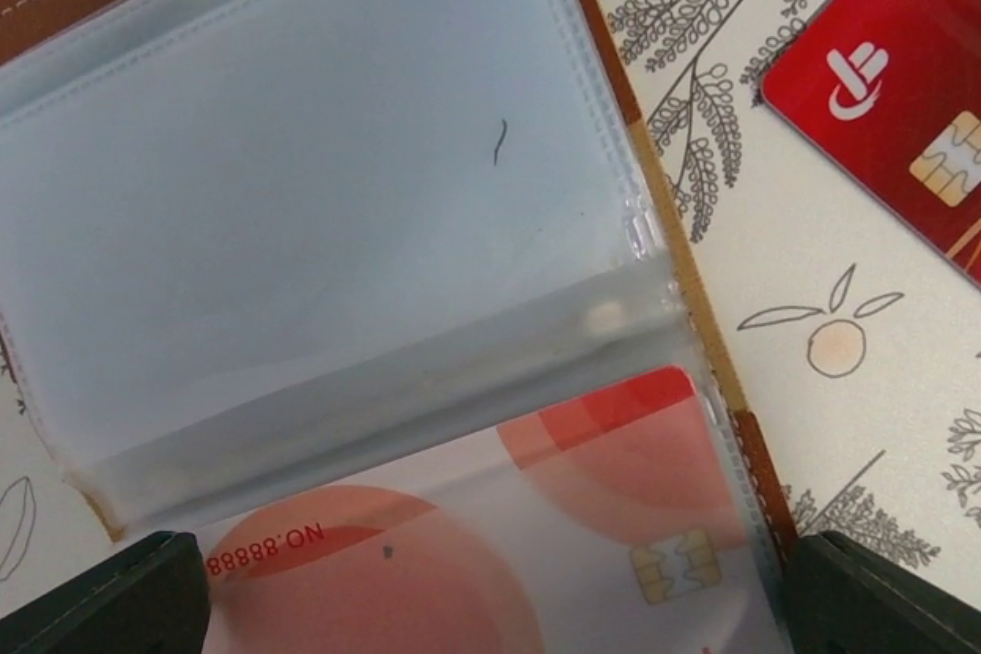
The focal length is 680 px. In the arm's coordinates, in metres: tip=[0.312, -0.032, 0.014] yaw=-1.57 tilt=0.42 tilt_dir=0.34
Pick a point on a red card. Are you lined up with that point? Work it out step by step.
Red card: at (962, 76)
Spot straight below the gripper: (501, 567)
Error right in the image ≈ 0.064 m
Error up in the image ≈ 0.068 m
Image right, in the arm's axes = (cos(yaw), sin(yaw)) = (cos(-1.57), sin(-1.57)) = (0.001, -1.000)
Image up, in the arm's axes = (-sin(yaw), cos(yaw)) = (1.000, 0.001)
Move = error right × image right + error up × image up = 0.064 × (0.001, -1.000) + 0.068 × (1.000, 0.001) = (0.068, -0.064) m
Target = tip + move = (0.312, -0.032) + (0.068, -0.064) = (0.380, -0.096) m
Length of the move = √(0.068² + (-0.064)²) = 0.093 m
Lined up (within 0.02 m)? 0.093 ≥ 0.02, so no
